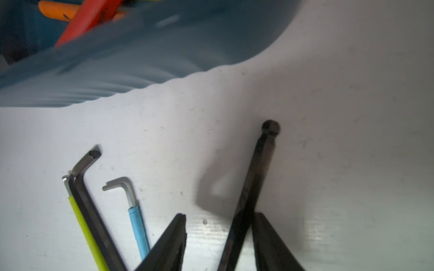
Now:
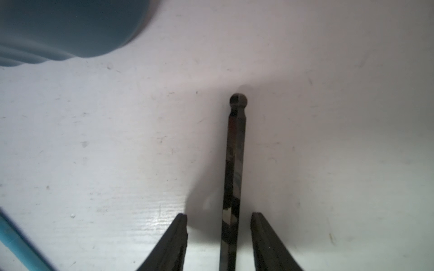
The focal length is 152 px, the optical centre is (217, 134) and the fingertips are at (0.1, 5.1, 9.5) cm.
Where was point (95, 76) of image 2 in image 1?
[229, 83]
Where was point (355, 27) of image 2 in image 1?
out of view
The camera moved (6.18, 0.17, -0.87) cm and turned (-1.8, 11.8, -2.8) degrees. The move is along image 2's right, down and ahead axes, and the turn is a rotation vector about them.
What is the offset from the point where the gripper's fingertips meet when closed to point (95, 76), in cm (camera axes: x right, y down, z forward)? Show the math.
Match in image 1: (229, 83)
Lens distortion: small
With the camera's turn undone = (229, 83) rotated by (1.8, -11.8, 2.8) degrees = (200, 77)
Disparity in x = 200 - 95 = 105 px
Pixels from centre = 200 - 217 = -17 px
Depth = (focal length * move right - pixels from centre * move ahead) / disparity = (152 * 6.18 - (-17) * (-0.87)) / 105 = (939.36 - 14.79) / 105 = 924.57 / 105 = 8.8 cm
Right of the camera ~ -7.1 cm
Down from the camera ~ -3.1 cm
From the fingertips = (right, down, depth) - fingertips = (-7.1, -3.1, 8.8) - (0.1, 5.1, 9.5) = (-7.2, -8.2, -0.7) cm
Between the fingers? no
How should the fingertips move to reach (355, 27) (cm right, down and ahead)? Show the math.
Match in image 1: out of view, so can't triangulate
Depth by eye ~ 8.1 cm
Right of the camera ~ 7.4 cm
Down from the camera ~ -5.3 cm
From the fingertips = (right, down, depth) - fingertips = (7.4, -5.3, 8.1) - (0.1, 5.1, 9.5) = (7.3, -10.4, -1.4) cm
Between the fingers? no
